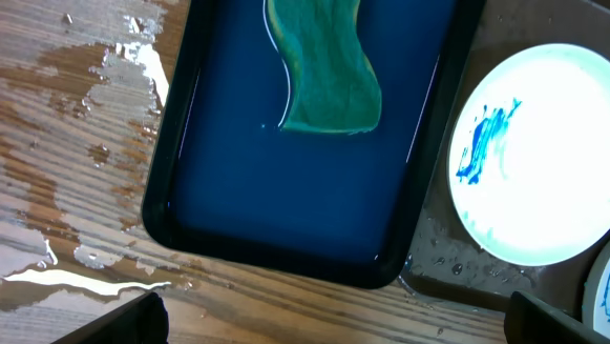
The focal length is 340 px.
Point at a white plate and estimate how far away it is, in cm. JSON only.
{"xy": [542, 188], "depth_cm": 30.7}
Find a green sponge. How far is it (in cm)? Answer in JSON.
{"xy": [334, 88], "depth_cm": 23.4}
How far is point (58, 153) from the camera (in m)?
0.24
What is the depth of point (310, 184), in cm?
27.0
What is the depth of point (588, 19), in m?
0.29
